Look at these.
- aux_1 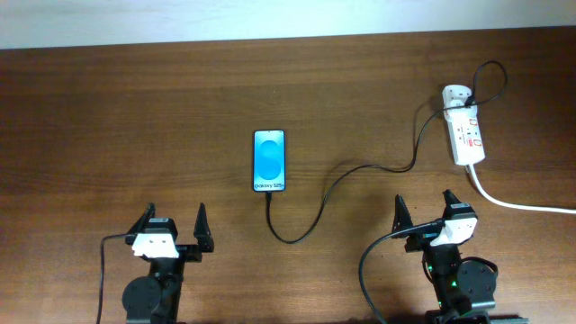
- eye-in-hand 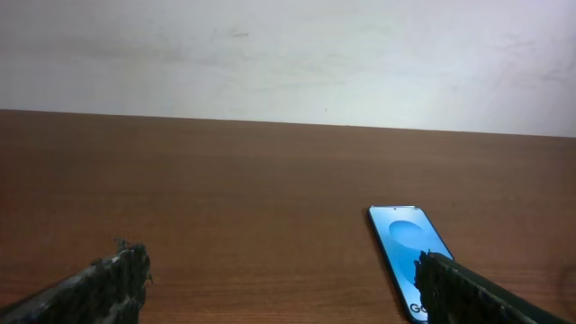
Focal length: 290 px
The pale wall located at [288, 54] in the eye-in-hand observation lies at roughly 563 millimetres from the camera.
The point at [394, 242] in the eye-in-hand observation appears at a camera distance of 338 millimetres.
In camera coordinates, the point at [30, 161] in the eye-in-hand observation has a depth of 434 millimetres.
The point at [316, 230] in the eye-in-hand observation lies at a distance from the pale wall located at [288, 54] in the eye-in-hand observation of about 359 millimetres.
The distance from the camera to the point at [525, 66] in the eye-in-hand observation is 596 millimetres.
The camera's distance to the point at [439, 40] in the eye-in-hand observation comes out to 562 millimetres.
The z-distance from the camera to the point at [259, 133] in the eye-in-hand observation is 579 millimetres.
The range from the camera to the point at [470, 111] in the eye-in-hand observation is 642 millimetres.
